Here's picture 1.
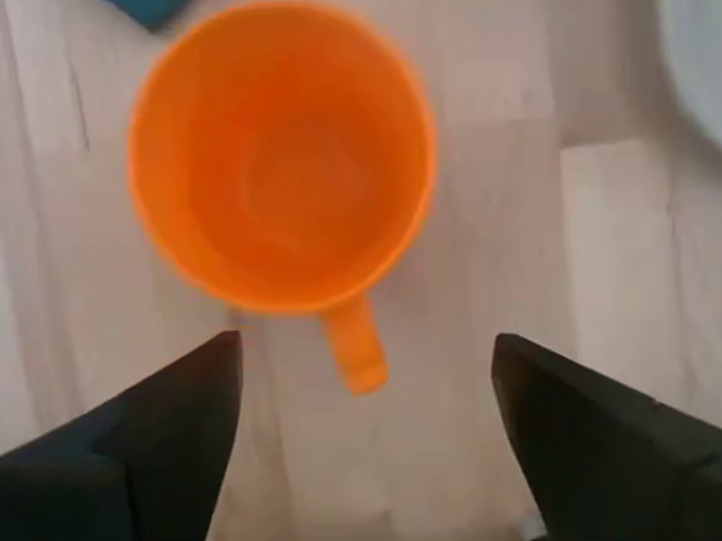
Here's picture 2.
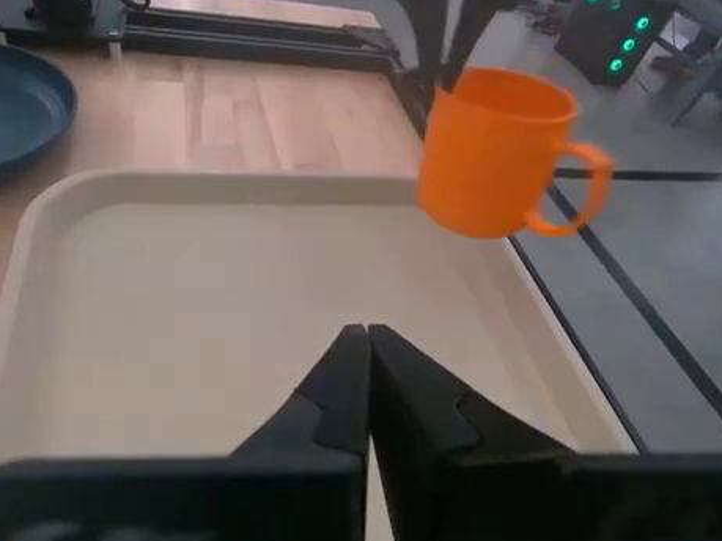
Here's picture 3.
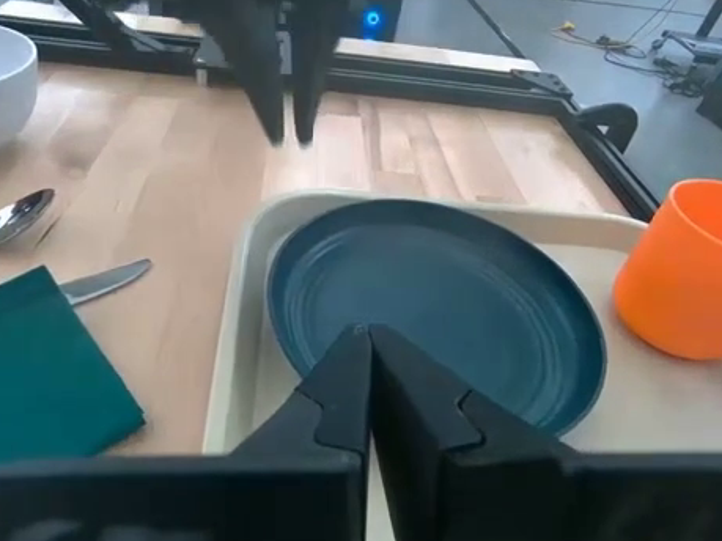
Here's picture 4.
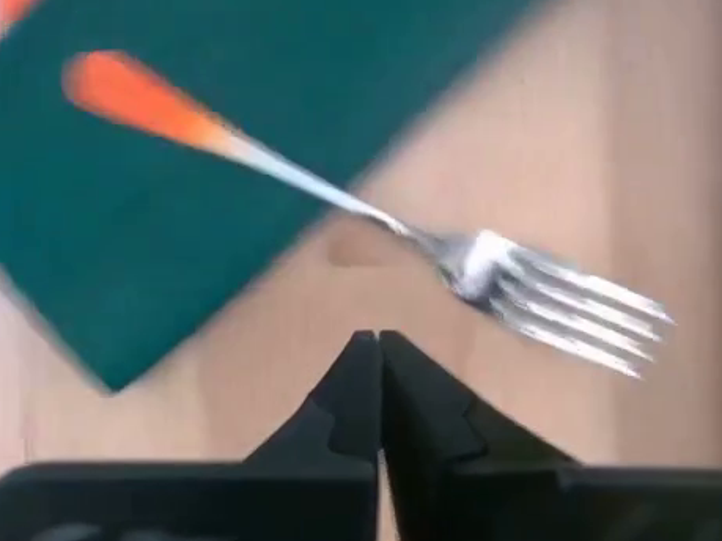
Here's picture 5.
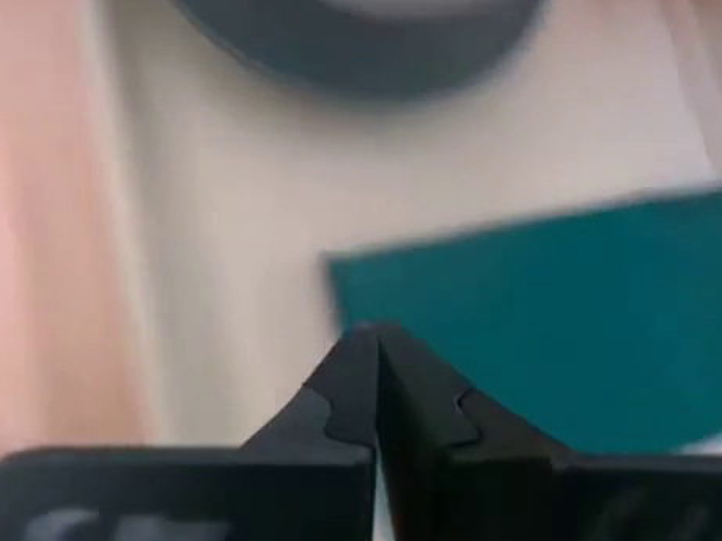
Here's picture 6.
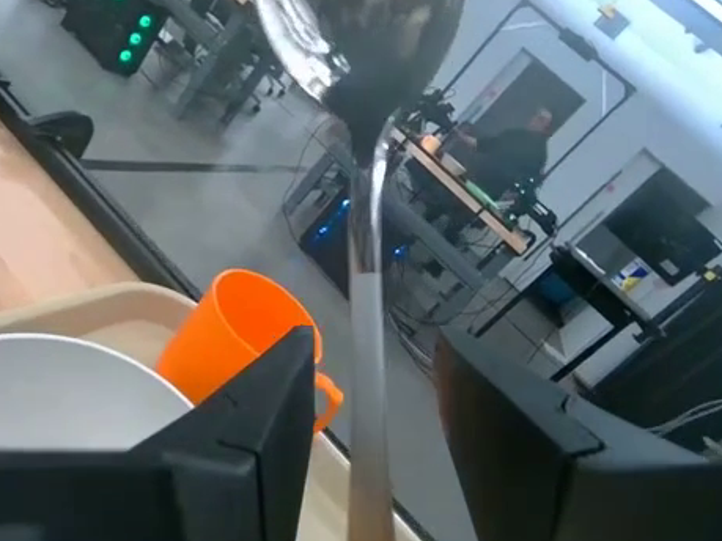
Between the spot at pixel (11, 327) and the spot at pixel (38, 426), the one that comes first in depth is the spot at pixel (38, 426).
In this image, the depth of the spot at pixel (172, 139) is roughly 269.1 centimetres.
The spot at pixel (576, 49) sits 388.0 centimetres from the camera.
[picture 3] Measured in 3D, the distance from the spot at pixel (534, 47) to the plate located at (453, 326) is 377.5 centimetres.
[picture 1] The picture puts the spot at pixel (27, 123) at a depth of 20.8 centimetres.
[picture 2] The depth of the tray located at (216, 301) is 33.3 centimetres.
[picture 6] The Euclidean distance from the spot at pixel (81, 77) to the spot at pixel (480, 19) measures 288.2 centimetres.
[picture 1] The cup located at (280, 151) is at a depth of 20.6 centimetres.
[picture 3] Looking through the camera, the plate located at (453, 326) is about 32.3 centimetres away.
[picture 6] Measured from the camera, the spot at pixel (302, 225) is 289.0 centimetres away.
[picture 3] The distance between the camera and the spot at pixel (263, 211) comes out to 35.3 centimetres.
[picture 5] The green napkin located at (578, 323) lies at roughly 21.9 centimetres from the camera.
